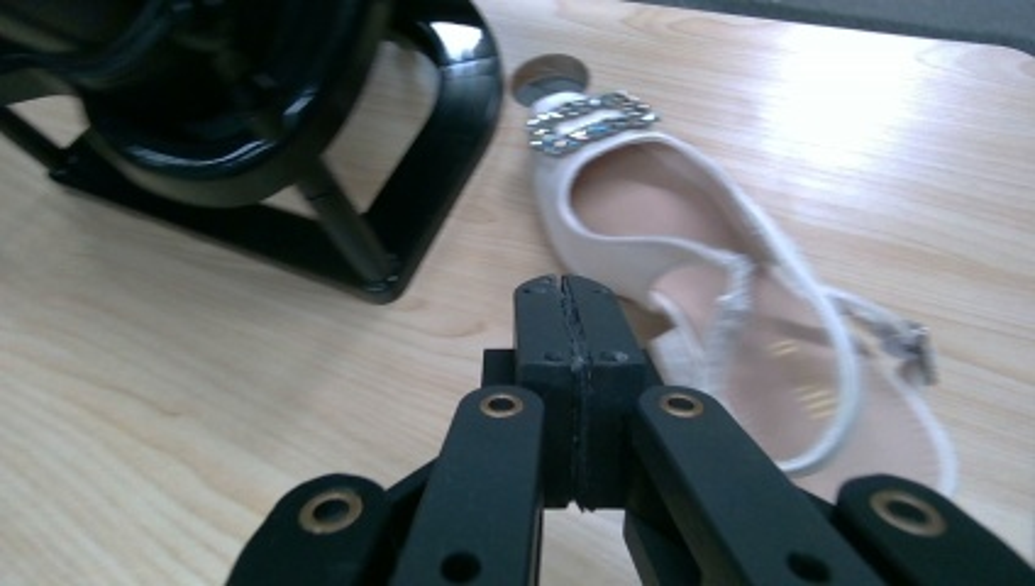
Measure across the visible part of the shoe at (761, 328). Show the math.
Physical size ≈ 21.4 cm
Opposite edges: (530, 140), (953, 483)
Size in pixels = √((953 − 530)² + (483 − 140)²) = 545 px
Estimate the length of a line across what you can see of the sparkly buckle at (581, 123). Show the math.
Physical size ≈ 5.7 cm
Opposite edges: (531, 140), (645, 102)
Size in pixels = √((645 − 531)² + (140 − 102)²) = 120 px
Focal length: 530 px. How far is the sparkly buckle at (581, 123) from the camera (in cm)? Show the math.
Distance = focal length × physical size / size in pixels = 530 × 5.7 / 120 = 25.2 cm
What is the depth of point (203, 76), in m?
0.18
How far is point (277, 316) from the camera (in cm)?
27.1
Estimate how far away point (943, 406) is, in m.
0.20
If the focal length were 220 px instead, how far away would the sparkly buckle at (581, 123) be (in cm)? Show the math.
Distance = focal length × physical size / size in pixels = 220 × 5.7 / 120 = 10.4 cm
